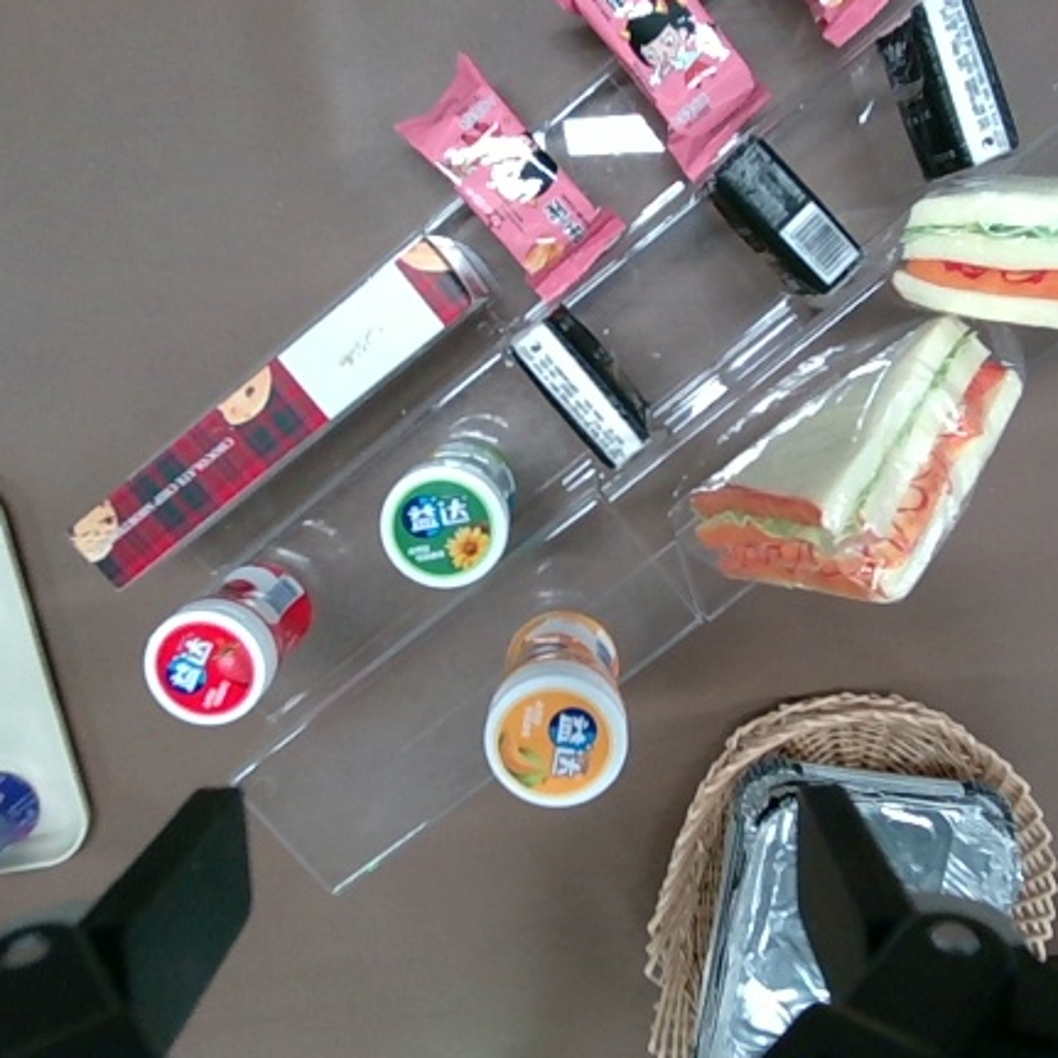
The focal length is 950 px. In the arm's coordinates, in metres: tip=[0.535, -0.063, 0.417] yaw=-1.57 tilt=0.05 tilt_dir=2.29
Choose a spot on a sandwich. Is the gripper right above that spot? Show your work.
Sandwich: pixel (843, 504)
Spot straight below the gripper: (603, 445)
Error right in the image: about 0.088 m
Error up in the image: about 0.012 m (as if seen from straight overhead; perspective puts the point's pixel below the landing spot)
Image right, in the arm's axes = (cos(yaw), sin(yaw)) = (cos(-1.57), sin(-1.57)) = (0.001, -1.000)
Image up, in the arm's axes = (-sin(yaw), cos(yaw)) = (1.000, 0.001)
Move = error right * image right + error up * image up = 0.088 * (0.001, -1.000) + 0.012 * (1.000, 0.001) = (0.012, -0.088) m
Goal = tip + move = (0.535, -0.063) + (0.012, -0.088) = (0.547, -0.151) m
Length of the move = sqrt(0.012^2 + (-0.088)^2) = 0.089 m
Lined up (within 0.02 m)? 0.089 >= 0.02, so no
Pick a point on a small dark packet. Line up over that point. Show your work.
Small dark packet: pixel (767, 204)
Spot straight below the gripper: (603, 445)
Error right in the image: about 0.077 m
Error up in the image: about 0.124 m
Image right, in the arm's axes = (cos(yaw), sin(yaw)) = (cos(-1.57), sin(-1.57)) = (0.001, -1.000)
Image up, in the arm's axes = (-sin(yaw), cos(yaw)) = (1.000, 0.001)
Move = error right * image right + error up * image up = 0.077 * (0.001, -1.000) + 0.124 * (1.000, 0.001) = (0.124, -0.077) m
Goal = tip + move = (0.535, -0.063) + (0.124, -0.077) = (0.659, -0.140) m
Length of the move = sqrt(0.124^2 + (-0.077)^2) = 0.146 m
Lined up already (within 0.02 m)? 0.146 >= 0.02, so no
